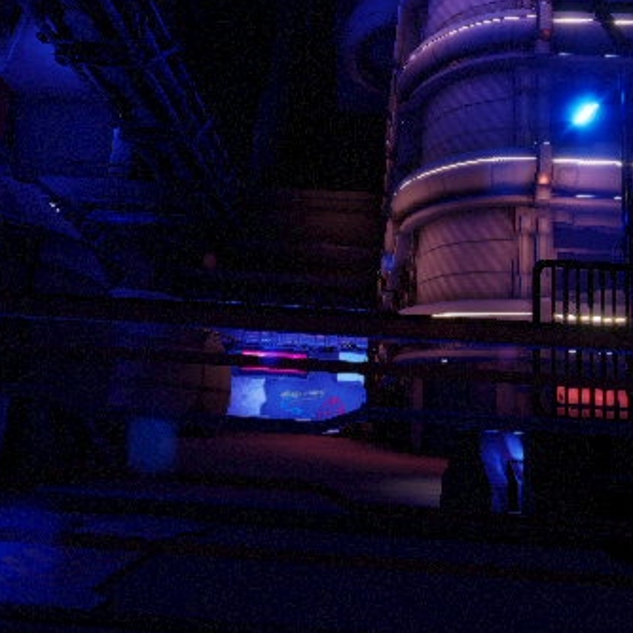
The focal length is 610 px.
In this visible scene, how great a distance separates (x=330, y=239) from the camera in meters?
37.0

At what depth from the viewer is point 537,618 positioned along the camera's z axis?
10.9ft

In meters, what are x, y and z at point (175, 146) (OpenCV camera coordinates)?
(-5.66, -6.88, 24.55)

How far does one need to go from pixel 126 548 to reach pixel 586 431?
180 centimetres

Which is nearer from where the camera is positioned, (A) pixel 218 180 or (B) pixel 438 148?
(B) pixel 438 148

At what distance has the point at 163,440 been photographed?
58.1ft

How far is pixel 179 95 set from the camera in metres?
21.6

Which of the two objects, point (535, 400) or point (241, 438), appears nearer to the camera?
point (535, 400)

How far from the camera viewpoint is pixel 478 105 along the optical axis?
19506 millimetres

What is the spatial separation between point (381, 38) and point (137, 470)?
109 ft

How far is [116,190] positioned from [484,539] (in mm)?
37581

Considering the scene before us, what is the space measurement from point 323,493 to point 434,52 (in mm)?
20406

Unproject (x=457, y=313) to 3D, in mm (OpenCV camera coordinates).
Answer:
(4177, -99, 17676)

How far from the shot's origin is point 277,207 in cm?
3807

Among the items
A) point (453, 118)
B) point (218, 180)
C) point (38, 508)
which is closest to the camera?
point (38, 508)

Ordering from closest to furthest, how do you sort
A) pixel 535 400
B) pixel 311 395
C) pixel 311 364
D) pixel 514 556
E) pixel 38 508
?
pixel 311 364 < pixel 514 556 < pixel 38 508 < pixel 535 400 < pixel 311 395

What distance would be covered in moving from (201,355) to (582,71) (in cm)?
2039

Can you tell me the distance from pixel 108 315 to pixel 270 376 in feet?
178

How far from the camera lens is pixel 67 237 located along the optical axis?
10749mm

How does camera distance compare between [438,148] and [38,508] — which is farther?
[438,148]

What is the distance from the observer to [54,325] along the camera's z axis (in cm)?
1054

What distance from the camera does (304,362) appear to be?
2407 mm

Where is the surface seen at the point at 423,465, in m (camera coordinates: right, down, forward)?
(2.51, 3.44, 14.11)
